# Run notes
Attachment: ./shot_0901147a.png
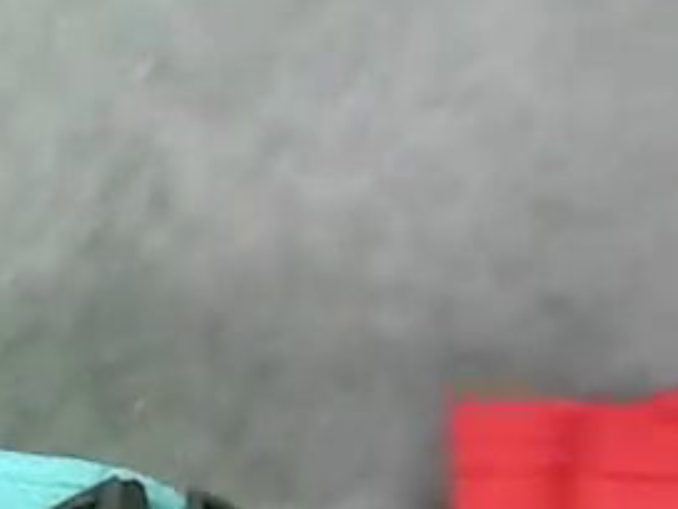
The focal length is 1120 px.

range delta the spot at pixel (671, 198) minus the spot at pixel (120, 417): 68 millimetres.
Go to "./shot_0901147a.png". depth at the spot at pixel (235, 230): 336 millimetres.
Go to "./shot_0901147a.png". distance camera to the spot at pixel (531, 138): 372 millimetres.
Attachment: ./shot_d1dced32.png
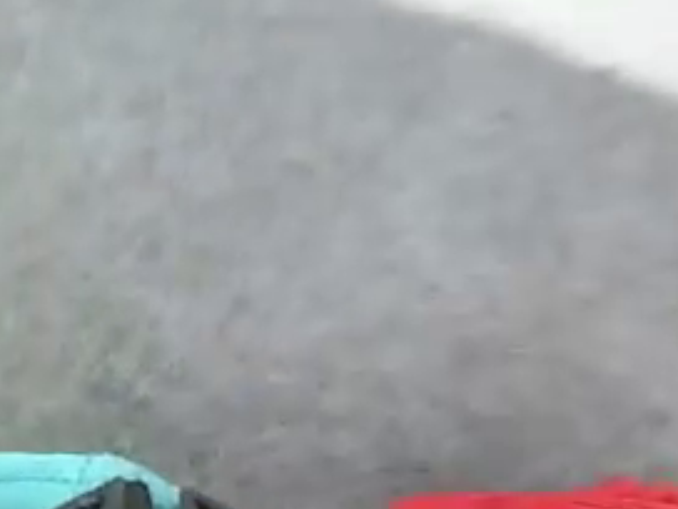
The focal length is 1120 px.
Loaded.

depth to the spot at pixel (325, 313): 410 millimetres.
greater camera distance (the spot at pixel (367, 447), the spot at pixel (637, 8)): The spot at pixel (637, 8).
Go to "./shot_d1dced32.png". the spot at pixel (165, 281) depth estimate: 398 millimetres.
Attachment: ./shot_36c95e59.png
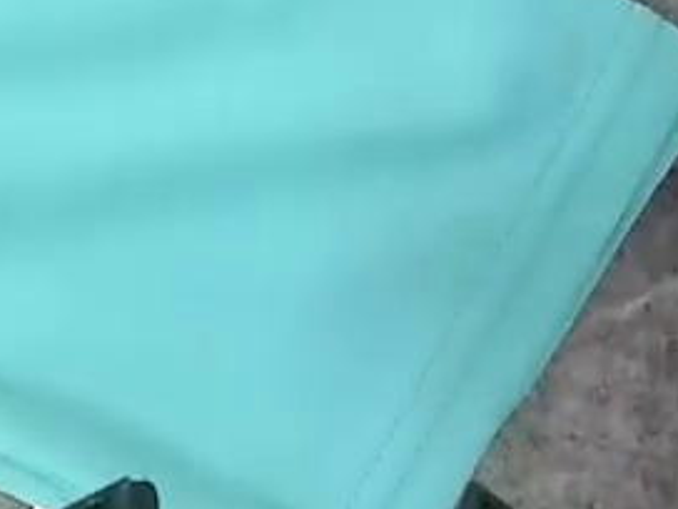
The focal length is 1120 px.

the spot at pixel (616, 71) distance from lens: 236 millimetres.
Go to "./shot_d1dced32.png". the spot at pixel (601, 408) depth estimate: 424 millimetres.
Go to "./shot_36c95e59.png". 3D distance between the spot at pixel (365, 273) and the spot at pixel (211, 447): 47 millimetres.
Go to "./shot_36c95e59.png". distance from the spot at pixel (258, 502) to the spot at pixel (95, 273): 56 millimetres.
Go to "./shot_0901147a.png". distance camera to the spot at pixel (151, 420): 315 millimetres.
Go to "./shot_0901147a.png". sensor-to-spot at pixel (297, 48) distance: 356 millimetres.
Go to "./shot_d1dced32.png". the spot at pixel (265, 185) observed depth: 426 millimetres.
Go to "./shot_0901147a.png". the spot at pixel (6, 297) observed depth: 312 millimetres.
